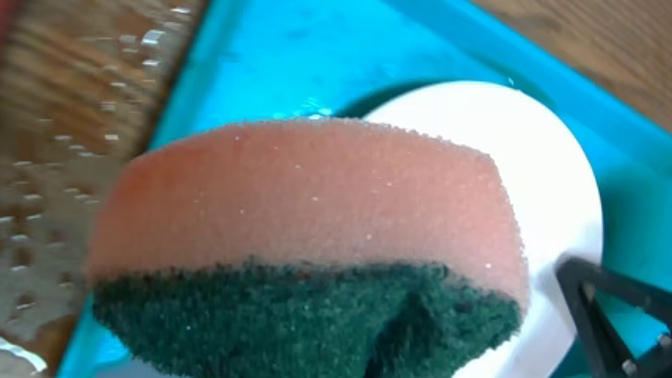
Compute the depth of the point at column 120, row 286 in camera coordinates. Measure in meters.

0.065 m

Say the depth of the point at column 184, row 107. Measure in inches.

8.2 in

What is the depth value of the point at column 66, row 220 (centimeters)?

20.5 cm

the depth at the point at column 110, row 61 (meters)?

0.201 m

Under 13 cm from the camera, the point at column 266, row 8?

nope

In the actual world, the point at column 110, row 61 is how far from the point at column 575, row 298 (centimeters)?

26.4 cm

